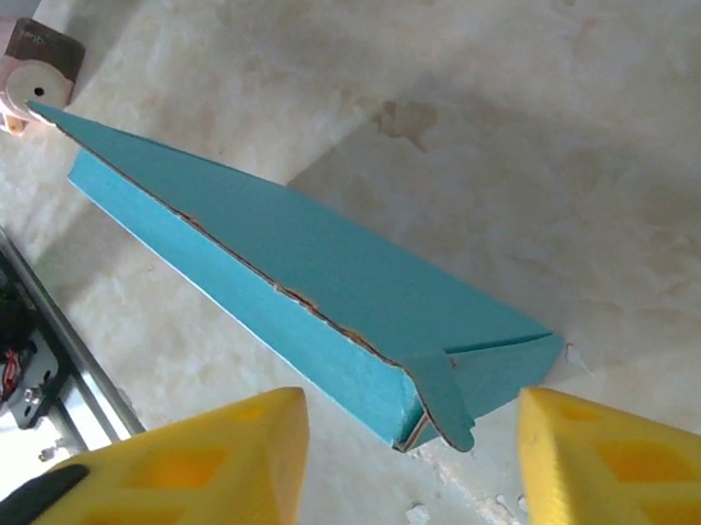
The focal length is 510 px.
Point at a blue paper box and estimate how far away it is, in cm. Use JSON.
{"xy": [442, 342], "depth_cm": 14.8}
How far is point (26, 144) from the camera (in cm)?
51.1
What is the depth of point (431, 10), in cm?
30.8
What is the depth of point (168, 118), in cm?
40.9
